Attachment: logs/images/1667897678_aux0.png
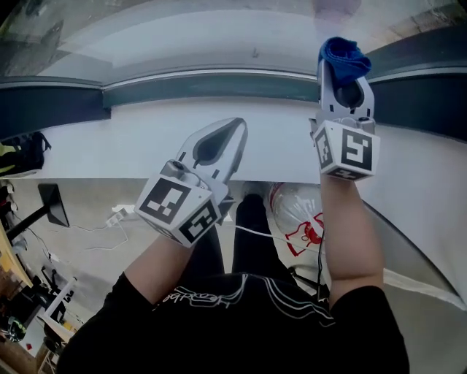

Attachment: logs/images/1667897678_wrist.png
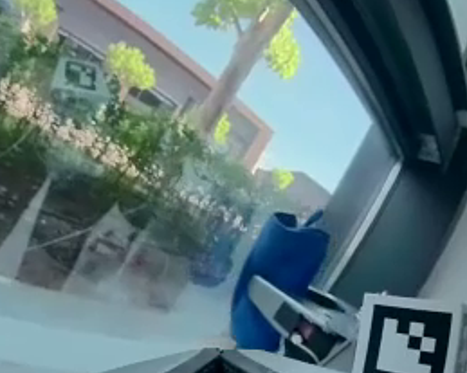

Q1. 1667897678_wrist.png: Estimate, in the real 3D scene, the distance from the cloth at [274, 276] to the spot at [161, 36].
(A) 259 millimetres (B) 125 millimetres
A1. A

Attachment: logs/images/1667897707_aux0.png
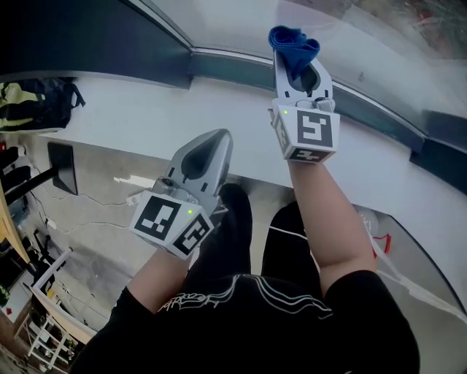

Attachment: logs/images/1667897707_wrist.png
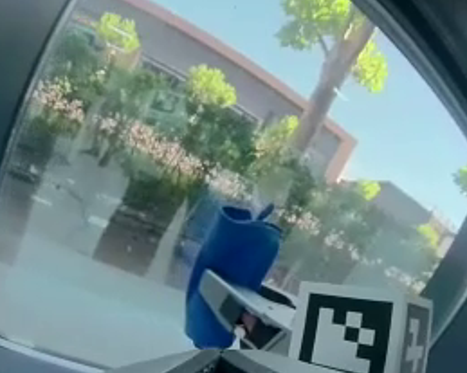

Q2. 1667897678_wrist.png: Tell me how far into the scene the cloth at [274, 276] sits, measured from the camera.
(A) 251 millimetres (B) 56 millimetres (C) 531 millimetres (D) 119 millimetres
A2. A

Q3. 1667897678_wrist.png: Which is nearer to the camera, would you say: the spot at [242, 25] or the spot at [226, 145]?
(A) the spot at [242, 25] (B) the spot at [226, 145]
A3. A

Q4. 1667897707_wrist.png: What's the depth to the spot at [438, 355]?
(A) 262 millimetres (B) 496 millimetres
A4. B

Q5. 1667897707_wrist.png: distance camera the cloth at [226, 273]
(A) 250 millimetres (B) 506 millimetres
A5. A

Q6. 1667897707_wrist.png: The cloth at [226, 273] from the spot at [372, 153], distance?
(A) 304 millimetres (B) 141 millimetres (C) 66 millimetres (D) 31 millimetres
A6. A

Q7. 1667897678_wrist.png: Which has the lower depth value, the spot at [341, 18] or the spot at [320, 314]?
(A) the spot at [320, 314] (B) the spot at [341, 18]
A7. A

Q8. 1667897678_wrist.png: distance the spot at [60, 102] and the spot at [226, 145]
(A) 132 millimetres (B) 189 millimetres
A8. B

